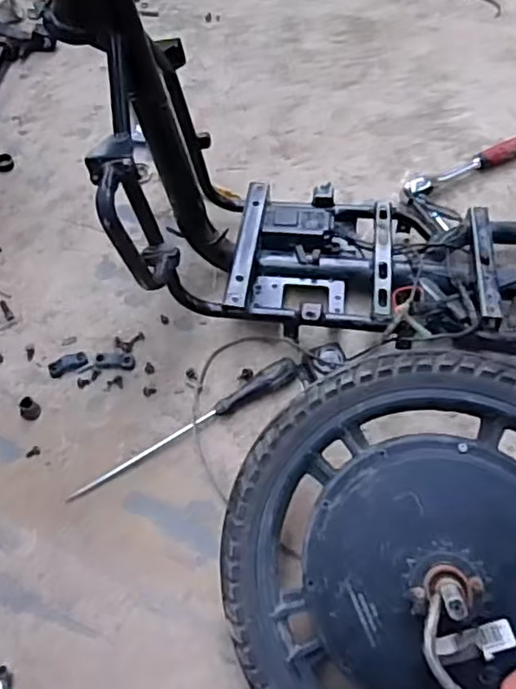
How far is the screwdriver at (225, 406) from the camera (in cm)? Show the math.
Edge pixels: (66, 499), (301, 370)
True size across the line of sight: about 31.8 cm
Apparent size = sqrt((301 - 66)^2 + (499 - 370)^2) = 268 px
Focal length: about 630 px
Distance from the camera = focal length * true size / apparent size = 630 * 31.8 / 268 = 74.8 cm
